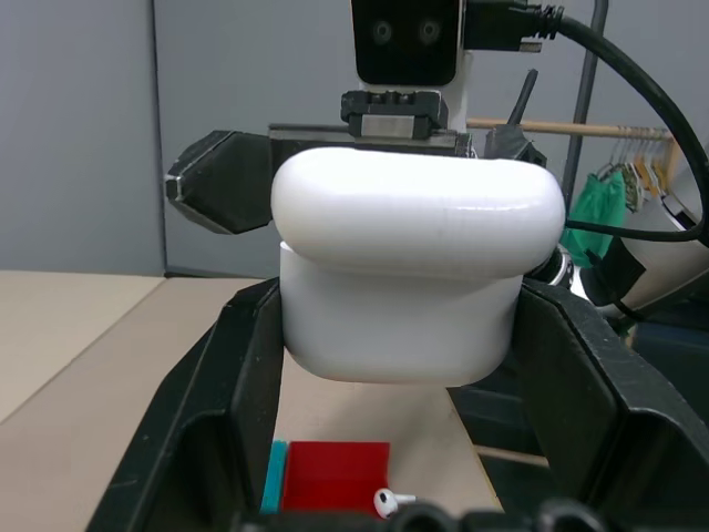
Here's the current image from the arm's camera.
**Question:** Estimate the distance between the camera and the white case at pixel <413, 267>.
A) 7.3 in B) 4.7 in C) 3.0 in
**Answer:** C

**Question:** Estimate the distance between the camera and the point at <484, 487>.
A) 3.1 in B) 12.3 in C) 24.5 in D) 6.2 in
**Answer:** B

**Question:** Estimate the distance between the camera and the point at <571, 121>.
A) 66.2 in B) 47.0 in
**Answer:** B

**Question:** Estimate the distance between the camera and the point at <365, 331>.
A) 1.3 in B) 2.2 in C) 0.8 in D) 3.5 in
**Answer:** D

**Question:** Estimate the distance between the camera and the point at <376, 125>.
A) 9.7 in B) 6.0 in
**Answer:** B

**Question:** Estimate the distance between the camera and the point at <533, 237>.
A) 13.1 in B) 6.1 in C) 2.8 in D) 28.1 in
**Answer:** C

